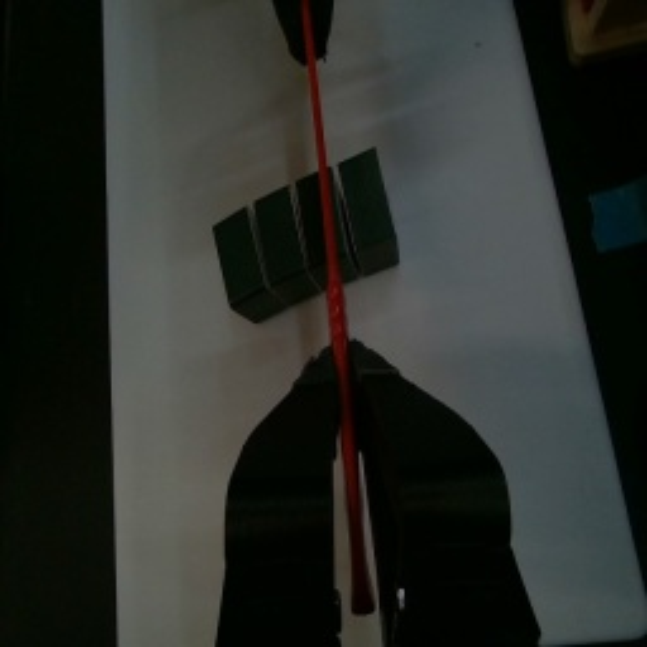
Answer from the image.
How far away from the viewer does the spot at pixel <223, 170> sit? around 10.3 in
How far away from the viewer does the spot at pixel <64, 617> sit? around 9.5 in
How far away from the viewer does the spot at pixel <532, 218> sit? around 8.6 in
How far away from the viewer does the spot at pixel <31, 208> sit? around 11.4 in
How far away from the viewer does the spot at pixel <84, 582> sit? around 9.5 in
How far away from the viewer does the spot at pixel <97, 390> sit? around 10.2 in
